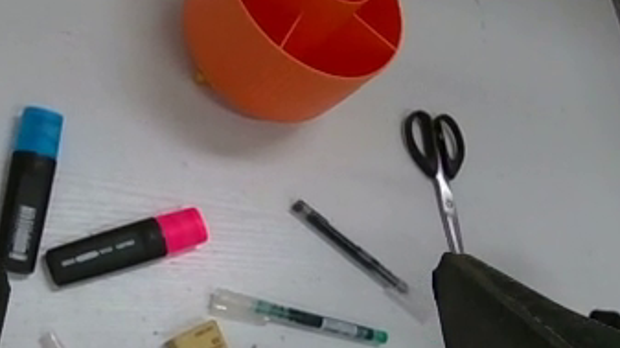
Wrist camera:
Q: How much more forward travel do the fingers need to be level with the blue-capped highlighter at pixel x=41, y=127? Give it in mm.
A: 227 mm
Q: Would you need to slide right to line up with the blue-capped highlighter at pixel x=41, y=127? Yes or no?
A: no
